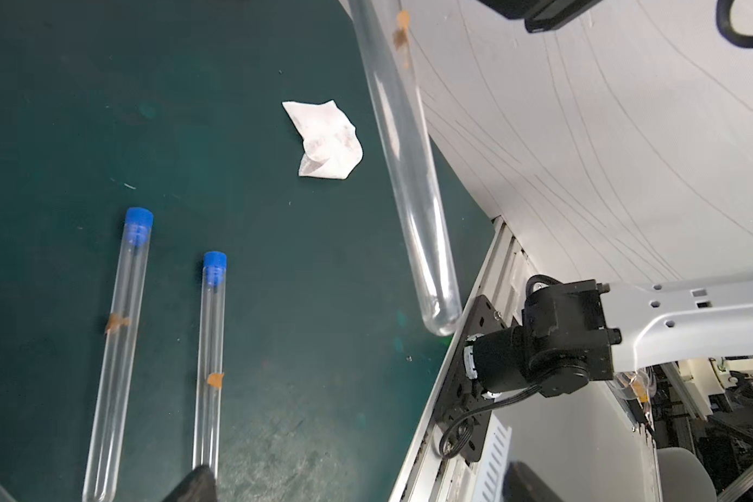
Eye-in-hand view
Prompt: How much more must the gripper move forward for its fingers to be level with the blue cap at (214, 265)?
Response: Roughly 16.9 centimetres

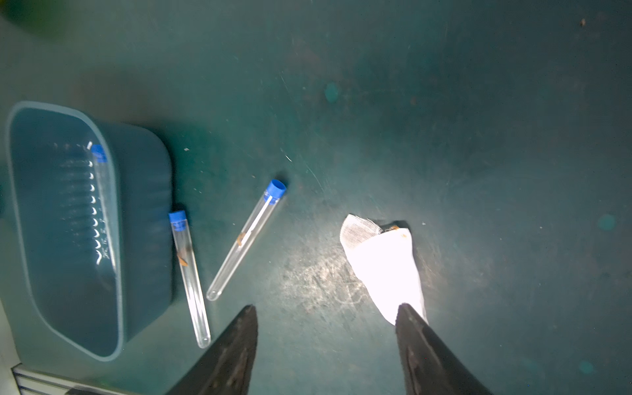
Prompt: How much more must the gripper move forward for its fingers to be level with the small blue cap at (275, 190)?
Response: Roughly 12.5 centimetres

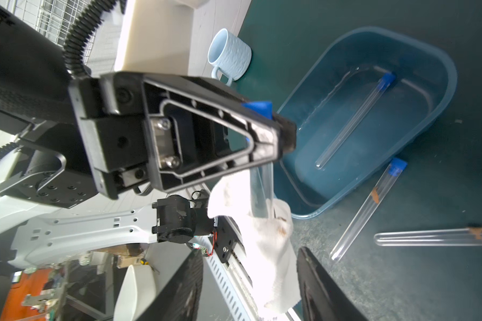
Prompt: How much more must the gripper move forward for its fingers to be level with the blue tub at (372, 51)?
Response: Roughly 23.4 centimetres

